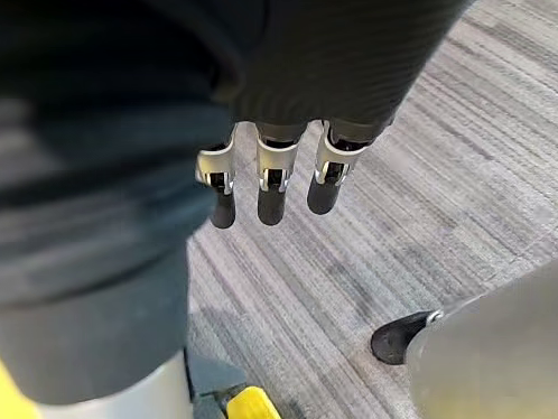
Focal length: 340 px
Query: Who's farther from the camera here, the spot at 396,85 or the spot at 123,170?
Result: The farther one is the spot at 396,85.
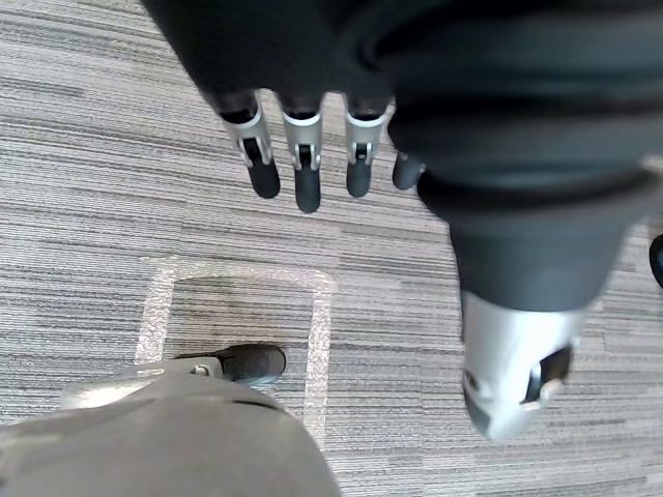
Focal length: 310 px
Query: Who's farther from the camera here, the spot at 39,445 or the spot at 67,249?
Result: The farther one is the spot at 67,249.
